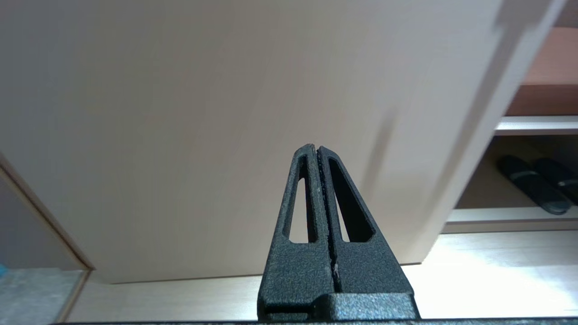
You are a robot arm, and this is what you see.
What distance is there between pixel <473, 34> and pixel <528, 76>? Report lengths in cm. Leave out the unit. 38.7
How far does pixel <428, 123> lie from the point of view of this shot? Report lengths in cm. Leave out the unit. 55.3
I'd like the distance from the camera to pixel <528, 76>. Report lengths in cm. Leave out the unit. 70.1
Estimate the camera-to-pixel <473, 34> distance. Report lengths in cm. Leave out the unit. 45.0
